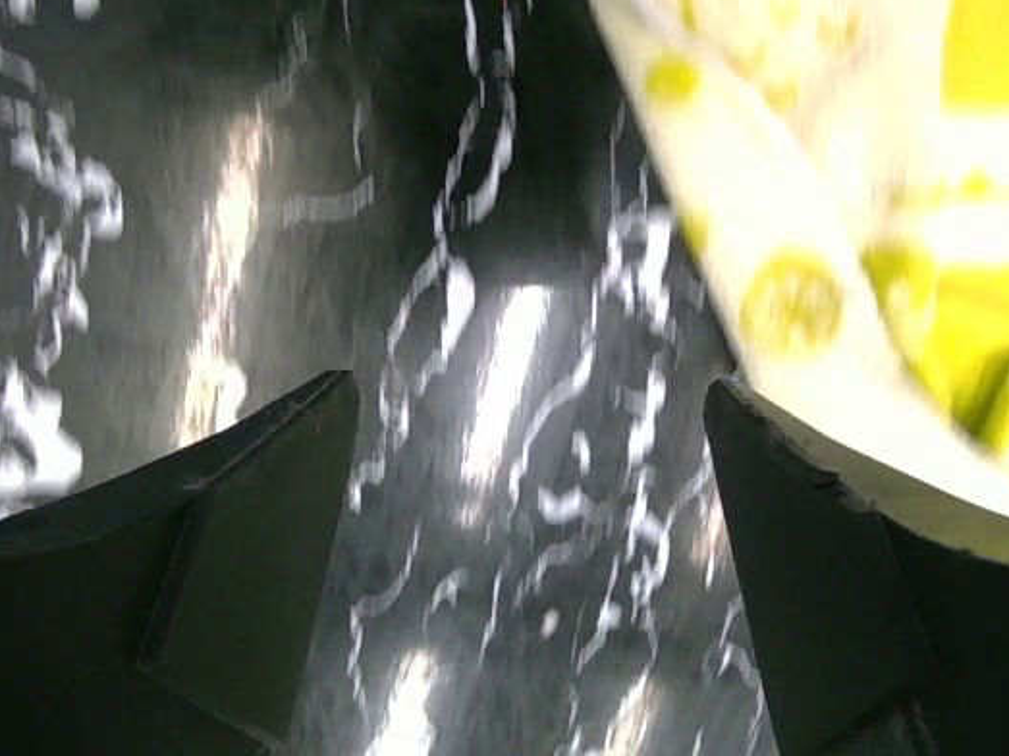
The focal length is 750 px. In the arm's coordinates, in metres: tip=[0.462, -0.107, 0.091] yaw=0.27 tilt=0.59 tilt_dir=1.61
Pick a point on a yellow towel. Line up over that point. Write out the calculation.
Yellow towel: at (886, 120)
Going straight down, the gripper lands at: (495, 291)
Error right in the image ≈ 0.111 m
Error up in the image ≈ 0.051 m
Image right, in the arm's axes = (cos(yaw), sin(yaw)) = (cos(0.27), sin(0.27)) = (0.964, 0.267)
Image up, in the arm's axes = (-sin(yaw), cos(yaw)) = (-0.267, 0.964)
Move = error right × image right + error up × image up = 0.111 × (0.964, 0.267) + 0.051 × (-0.267, 0.964) = (0.093, 0.079) m
Target = tip + move = (0.462, -0.107) + (0.093, 0.079) = (0.555, -0.028) m
Length of the move = √(0.093² + 0.079²) = 0.122 m
Lined up to begin with (within 0.02 m)? 0.122 ≥ 0.02, so no
